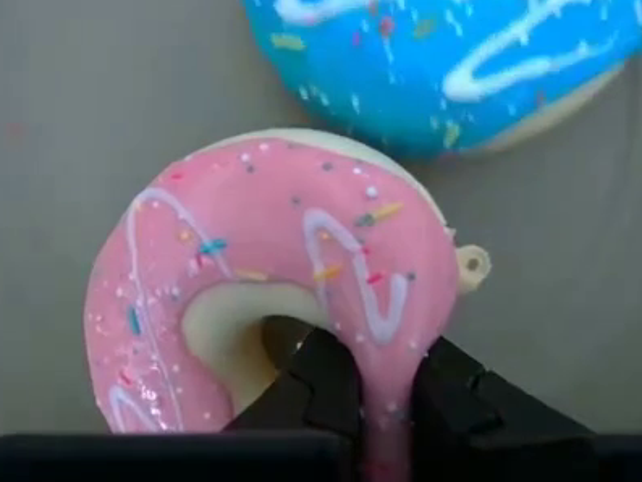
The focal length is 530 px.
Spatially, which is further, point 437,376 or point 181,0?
point 181,0

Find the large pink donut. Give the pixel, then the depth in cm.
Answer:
(274,274), 8.6 cm

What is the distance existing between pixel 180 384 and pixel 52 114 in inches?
2.80

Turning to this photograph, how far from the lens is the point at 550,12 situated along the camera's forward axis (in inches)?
3.60

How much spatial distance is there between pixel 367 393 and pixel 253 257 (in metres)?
0.028

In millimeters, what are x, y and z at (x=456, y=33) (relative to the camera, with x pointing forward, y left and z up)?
(91, -24, 37)

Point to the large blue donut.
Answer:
(460,31)

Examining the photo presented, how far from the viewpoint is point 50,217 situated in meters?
0.120

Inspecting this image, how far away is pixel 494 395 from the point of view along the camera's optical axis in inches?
2.62

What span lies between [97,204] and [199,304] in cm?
4.7

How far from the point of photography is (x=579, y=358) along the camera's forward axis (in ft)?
0.358

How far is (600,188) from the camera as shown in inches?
4.28

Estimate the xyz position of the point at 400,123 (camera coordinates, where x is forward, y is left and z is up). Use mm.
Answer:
(98, -15, 22)

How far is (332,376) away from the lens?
7.2 centimetres

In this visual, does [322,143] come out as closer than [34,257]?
Yes

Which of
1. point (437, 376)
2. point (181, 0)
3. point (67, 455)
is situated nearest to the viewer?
point (67, 455)

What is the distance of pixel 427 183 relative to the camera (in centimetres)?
11.6

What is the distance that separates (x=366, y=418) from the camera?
79 millimetres

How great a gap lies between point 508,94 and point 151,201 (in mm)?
67
